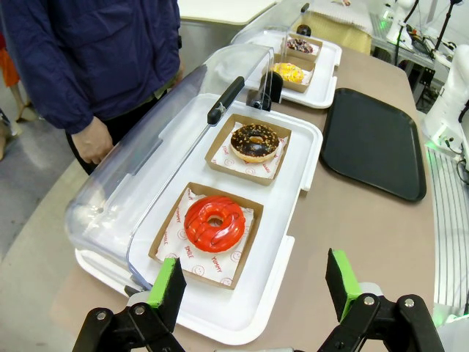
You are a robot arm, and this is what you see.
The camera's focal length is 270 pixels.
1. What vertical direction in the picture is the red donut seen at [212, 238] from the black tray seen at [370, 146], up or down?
Down.
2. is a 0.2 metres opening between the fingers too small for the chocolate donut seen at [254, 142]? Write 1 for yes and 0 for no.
0
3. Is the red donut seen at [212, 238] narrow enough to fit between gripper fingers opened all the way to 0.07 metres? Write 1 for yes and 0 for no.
0
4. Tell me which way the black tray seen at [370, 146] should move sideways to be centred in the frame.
Left.
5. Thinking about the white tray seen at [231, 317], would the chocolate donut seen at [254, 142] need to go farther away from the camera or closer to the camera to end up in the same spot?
Closer.
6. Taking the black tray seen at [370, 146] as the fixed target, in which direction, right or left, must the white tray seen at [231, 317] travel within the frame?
Right.
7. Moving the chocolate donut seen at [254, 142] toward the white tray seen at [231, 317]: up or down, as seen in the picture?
Down.
